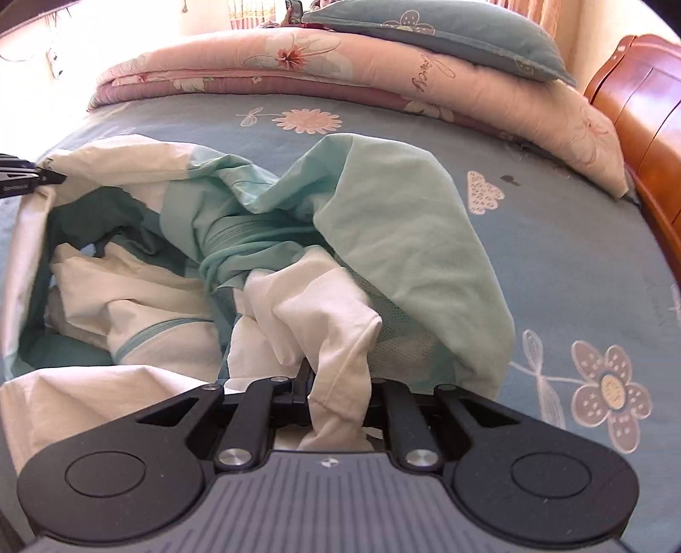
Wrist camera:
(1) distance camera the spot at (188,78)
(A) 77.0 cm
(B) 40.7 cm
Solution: A
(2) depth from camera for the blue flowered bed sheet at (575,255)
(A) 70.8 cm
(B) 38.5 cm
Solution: B
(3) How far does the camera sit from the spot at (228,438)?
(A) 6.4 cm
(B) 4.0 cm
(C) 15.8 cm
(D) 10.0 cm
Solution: A
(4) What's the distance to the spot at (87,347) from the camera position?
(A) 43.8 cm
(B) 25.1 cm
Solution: B
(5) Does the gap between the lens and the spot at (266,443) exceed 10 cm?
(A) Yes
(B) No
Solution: B
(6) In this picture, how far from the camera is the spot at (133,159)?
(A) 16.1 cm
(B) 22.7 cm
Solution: B
